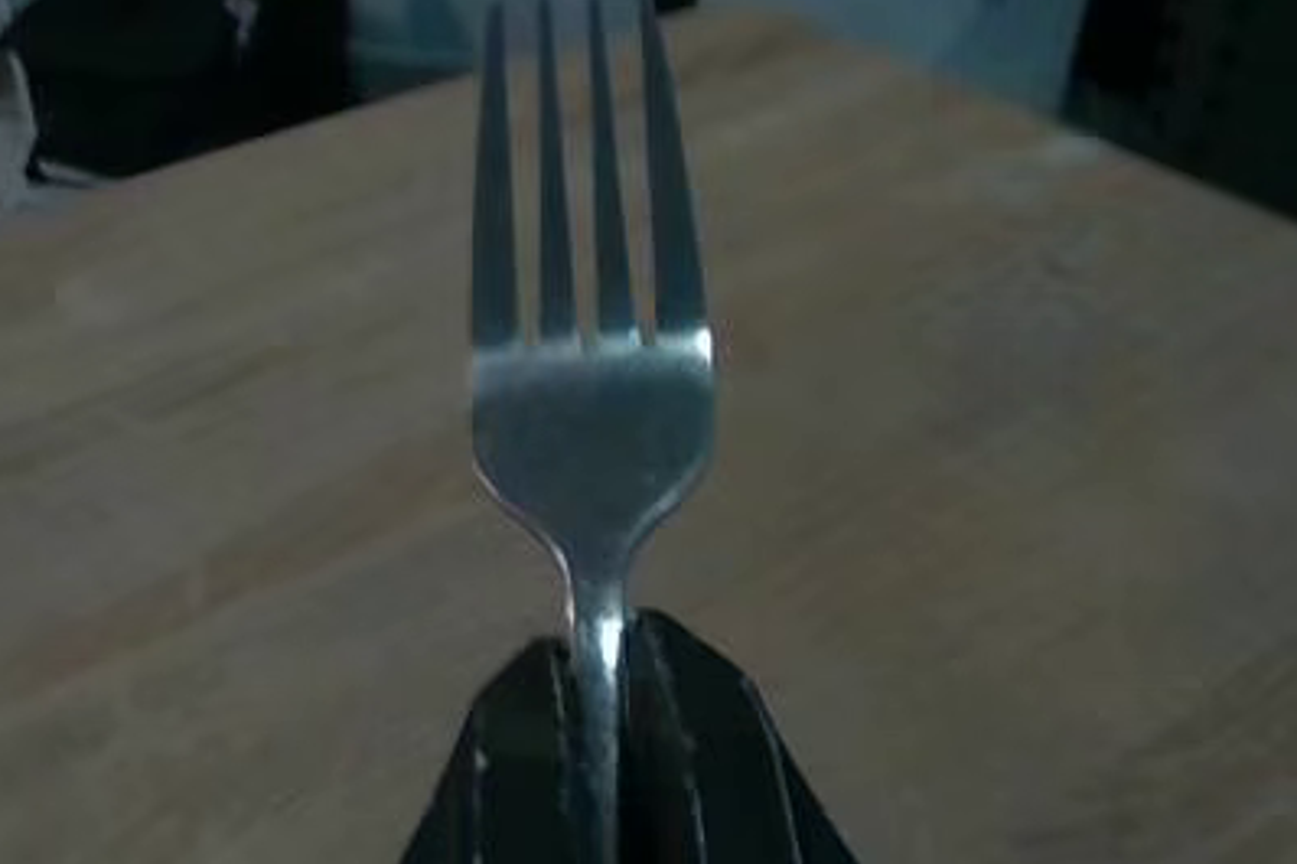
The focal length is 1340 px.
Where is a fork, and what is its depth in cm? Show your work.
Pixel: (591, 422)
Edge pixels: (477, 462), (705, 462)
Apparent size = 705 - 477 = 228 px
Actual size ~ 2.1 cm
Depth = focal length * actual size / apparent size = 1340 * 2.1 / 228 = 12.3 cm
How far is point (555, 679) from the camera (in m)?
0.100
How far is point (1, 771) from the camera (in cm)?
29.5
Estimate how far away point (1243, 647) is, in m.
0.305
